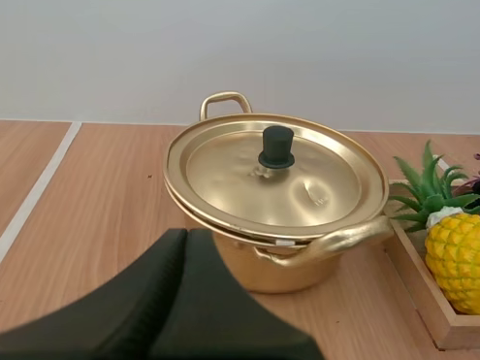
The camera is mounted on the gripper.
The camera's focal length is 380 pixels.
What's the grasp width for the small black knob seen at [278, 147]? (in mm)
21 mm
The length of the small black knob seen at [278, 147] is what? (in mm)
32 mm
